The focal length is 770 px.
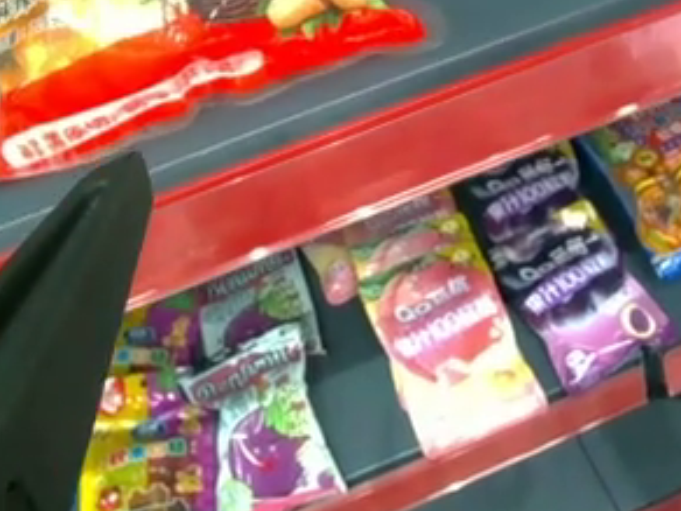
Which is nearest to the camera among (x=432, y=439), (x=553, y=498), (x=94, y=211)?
(x=94, y=211)

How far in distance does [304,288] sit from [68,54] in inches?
18.02

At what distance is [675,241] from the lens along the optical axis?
668 millimetres

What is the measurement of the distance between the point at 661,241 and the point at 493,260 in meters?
0.151

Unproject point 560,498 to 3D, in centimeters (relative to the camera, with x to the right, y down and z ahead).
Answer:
(28.0, 30.8, 97.7)

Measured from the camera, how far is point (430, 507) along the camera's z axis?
98.9 centimetres

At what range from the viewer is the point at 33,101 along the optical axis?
303 mm

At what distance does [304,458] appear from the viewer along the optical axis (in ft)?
2.102

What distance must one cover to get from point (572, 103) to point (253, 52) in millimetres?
131

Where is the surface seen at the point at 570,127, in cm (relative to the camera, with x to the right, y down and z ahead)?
(9.6, -5.3, 31.4)

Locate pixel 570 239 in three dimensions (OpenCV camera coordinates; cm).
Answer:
(21.4, -1.5, 70.5)

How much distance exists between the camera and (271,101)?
0.305 metres

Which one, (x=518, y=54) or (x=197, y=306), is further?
(x=197, y=306)

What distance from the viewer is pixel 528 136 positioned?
12.25 inches

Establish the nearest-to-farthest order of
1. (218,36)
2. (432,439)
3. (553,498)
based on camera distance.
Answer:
(218,36)
(432,439)
(553,498)

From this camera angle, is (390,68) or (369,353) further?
(369,353)

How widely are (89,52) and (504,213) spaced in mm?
509

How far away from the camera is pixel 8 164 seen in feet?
1.016

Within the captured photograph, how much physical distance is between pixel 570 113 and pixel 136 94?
0.570 ft

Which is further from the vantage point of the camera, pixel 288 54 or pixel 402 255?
pixel 402 255

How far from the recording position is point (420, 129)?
0.300 metres

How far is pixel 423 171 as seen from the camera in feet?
1.011

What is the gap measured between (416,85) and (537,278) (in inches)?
16.94
